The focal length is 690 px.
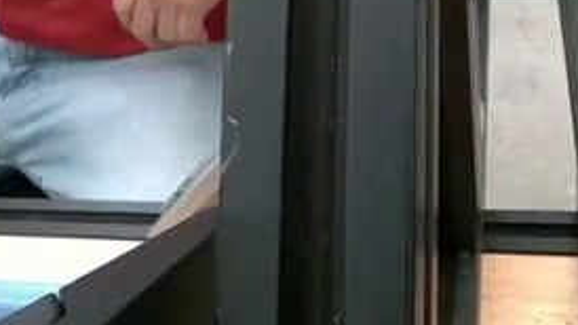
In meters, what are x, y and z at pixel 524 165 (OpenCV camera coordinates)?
(0.488, 0.008, 1.371)

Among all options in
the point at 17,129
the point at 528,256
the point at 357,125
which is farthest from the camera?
the point at 17,129

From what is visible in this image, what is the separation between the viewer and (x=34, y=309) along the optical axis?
78 millimetres

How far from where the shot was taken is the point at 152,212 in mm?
290

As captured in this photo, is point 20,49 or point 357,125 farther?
point 20,49

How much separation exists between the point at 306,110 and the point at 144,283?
2.7cm

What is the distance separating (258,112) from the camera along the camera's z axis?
83mm

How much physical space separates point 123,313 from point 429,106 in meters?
0.041

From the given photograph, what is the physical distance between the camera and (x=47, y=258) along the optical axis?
0.904 feet

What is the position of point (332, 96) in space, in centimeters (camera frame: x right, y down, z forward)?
(0.5, -0.8, 8.3)

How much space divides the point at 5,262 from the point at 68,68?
1.471 feet

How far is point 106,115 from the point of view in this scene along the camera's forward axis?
633 mm

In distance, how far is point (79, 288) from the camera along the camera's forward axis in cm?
8.2

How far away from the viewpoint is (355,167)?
0.081 m

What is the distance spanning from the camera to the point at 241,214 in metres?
0.083

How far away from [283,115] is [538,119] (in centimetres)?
149.8

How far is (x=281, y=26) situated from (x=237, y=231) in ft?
0.082

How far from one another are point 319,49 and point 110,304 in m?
0.037

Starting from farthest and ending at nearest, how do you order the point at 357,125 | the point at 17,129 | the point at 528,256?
the point at 17,129 > the point at 528,256 > the point at 357,125

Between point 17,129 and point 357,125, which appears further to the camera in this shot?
point 17,129

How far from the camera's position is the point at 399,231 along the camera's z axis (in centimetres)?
7.9

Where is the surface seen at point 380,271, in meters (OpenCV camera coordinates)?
(0.011, 0.012, 0.080)
